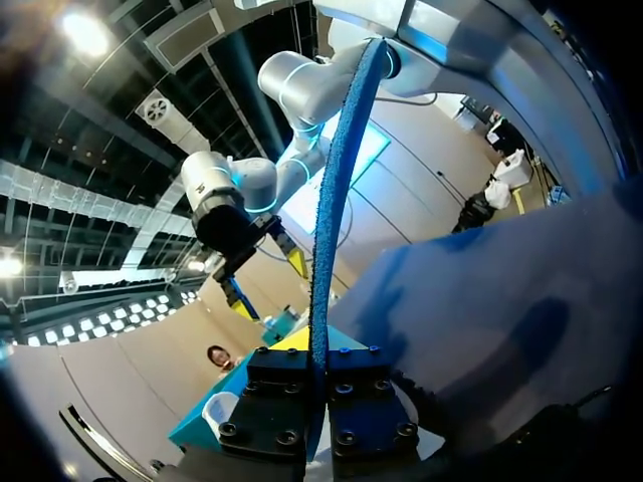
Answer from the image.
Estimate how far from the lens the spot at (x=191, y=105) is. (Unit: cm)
333.4 centimetres.
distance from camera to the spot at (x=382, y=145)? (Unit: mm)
1450 millimetres.
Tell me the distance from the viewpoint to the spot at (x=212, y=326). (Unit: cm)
241.3 centimetres.
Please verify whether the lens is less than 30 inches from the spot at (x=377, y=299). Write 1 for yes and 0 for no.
1
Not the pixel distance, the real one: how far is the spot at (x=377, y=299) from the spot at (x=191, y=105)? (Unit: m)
5.261 metres.
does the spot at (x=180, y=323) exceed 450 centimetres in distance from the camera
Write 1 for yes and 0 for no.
0
